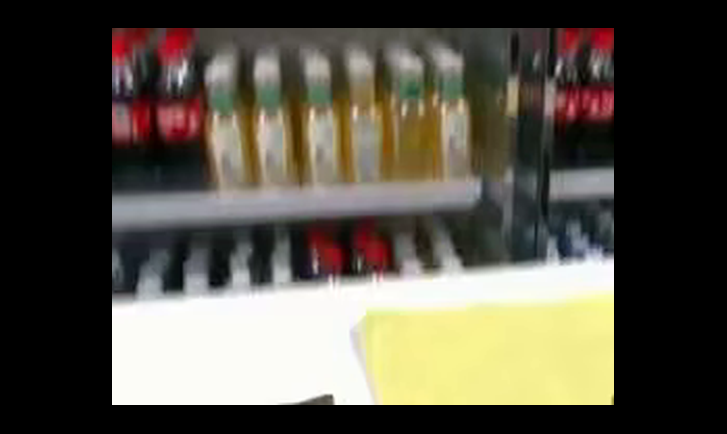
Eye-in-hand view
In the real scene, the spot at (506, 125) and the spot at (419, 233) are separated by 14.4 inches, point to point.
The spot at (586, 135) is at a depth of 45.7 inches.
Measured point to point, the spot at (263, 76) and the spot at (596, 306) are 27.0 inches apart.
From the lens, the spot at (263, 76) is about 42.4 inches away.
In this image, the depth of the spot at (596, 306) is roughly 21.9 inches.
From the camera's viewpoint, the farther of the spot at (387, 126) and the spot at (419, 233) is the spot at (419, 233).
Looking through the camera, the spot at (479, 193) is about 44.6 inches away.
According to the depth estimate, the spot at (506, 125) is 40.3 inches from the camera.
